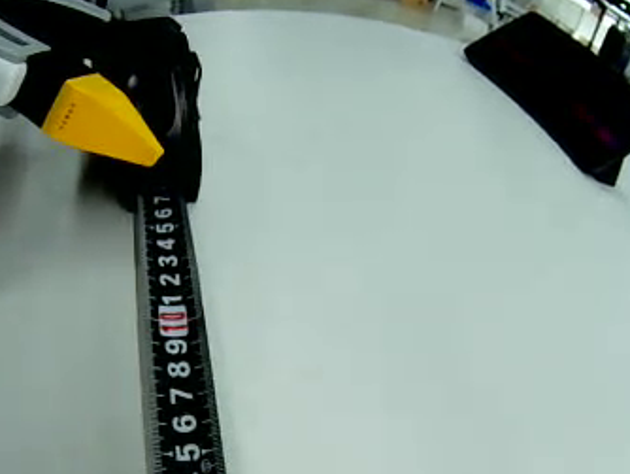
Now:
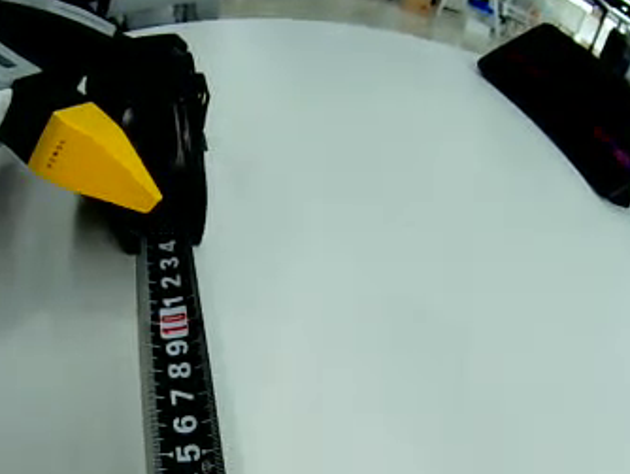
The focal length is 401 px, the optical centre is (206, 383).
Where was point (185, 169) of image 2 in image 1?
[180, 138]
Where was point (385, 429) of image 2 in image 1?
[370, 374]
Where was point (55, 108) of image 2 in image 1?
[67, 77]
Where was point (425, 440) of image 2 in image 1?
[410, 386]
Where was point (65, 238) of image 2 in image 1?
[66, 206]
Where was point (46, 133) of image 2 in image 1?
[59, 98]
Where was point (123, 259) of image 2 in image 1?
[122, 217]
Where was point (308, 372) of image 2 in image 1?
[295, 321]
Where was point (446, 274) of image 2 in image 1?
[428, 238]
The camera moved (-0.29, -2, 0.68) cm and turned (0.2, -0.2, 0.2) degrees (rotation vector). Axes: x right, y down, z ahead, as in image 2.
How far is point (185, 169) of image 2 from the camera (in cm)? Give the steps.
In image 1: (180, 138)
Lens distortion: too large to triangulate
Estimated depth ≈ 14.6 cm
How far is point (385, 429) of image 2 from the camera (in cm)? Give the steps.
In image 1: (370, 374)
Lens distortion: too large to triangulate
Estimated depth ≈ 13.7 cm
